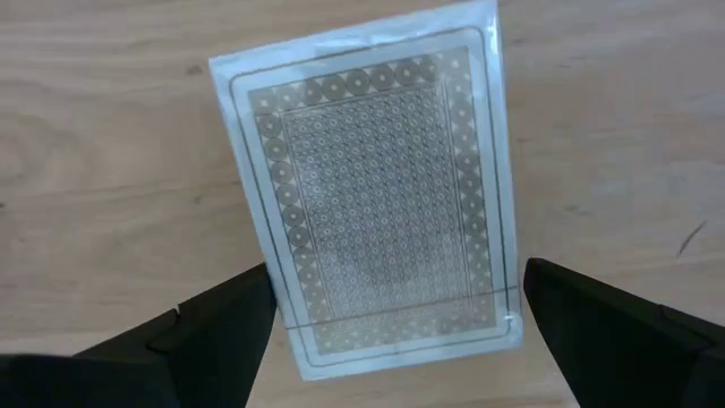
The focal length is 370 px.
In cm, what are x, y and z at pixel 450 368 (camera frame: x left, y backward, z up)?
(-3.1, -13.2, -5.8)

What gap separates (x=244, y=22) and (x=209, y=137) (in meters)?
0.034

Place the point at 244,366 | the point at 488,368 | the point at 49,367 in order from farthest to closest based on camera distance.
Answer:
the point at 488,368 → the point at 244,366 → the point at 49,367

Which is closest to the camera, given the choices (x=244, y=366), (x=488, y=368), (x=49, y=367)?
(x=49, y=367)

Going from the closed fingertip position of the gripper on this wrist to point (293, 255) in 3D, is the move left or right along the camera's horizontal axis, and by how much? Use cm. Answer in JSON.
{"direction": "left", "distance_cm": 2.9}

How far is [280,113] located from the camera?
0.090 metres

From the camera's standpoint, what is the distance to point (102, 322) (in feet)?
0.421

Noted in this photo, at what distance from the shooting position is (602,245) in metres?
0.117

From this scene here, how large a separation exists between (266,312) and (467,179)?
6.3cm

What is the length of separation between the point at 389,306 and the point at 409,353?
0.052 ft

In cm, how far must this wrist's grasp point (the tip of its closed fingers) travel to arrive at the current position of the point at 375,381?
5.1

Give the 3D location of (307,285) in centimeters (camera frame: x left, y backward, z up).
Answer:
(1.6, -10.2, -2.1)

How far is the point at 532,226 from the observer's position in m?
0.116

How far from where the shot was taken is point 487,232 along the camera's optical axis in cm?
9.8

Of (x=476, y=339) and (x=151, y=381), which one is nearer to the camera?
(x=151, y=381)

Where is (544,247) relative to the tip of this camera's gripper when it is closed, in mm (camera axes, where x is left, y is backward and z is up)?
(-47, -8, 6)

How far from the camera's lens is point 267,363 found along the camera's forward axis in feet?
0.435

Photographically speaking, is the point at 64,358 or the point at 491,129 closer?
the point at 64,358

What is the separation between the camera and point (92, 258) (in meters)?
0.121

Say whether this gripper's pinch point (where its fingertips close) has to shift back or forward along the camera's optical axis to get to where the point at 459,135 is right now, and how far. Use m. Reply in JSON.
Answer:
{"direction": "back", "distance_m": 0.018}

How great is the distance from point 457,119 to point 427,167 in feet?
0.045

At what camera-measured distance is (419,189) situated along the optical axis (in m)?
0.095

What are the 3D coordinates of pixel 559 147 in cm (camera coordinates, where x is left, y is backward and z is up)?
(-5.7, -10.8, 1.8)

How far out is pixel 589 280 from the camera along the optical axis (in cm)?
8.7

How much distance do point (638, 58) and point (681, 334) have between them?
77mm

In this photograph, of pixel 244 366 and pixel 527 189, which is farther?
pixel 527 189

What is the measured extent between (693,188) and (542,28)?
0.069m
